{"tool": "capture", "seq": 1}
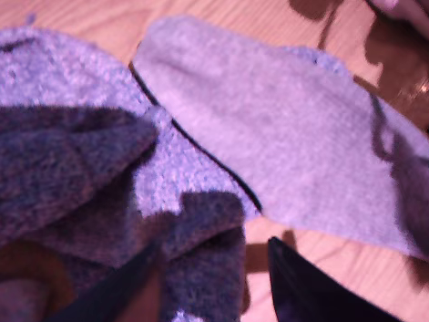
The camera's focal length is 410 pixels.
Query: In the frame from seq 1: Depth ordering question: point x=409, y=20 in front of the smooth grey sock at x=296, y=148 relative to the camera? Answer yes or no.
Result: no
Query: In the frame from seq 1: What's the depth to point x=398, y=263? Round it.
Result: 24 centimeters
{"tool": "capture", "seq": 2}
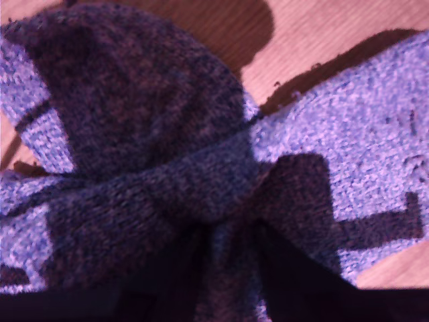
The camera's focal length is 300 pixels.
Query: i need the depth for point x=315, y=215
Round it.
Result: 13 centimeters
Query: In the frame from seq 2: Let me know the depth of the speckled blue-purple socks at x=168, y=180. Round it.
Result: 12 centimeters
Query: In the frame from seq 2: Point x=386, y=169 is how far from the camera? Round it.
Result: 12 centimeters
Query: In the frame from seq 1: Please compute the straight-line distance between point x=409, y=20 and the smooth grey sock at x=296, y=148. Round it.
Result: 12 centimeters
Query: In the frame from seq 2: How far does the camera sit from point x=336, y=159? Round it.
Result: 12 centimeters
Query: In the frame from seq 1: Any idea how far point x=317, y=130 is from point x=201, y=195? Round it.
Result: 7 centimeters
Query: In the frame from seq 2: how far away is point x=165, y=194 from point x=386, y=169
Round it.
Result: 9 centimeters
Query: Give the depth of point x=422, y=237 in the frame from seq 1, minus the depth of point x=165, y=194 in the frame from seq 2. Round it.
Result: 12 centimeters
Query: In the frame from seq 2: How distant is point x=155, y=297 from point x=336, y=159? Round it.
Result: 9 centimeters
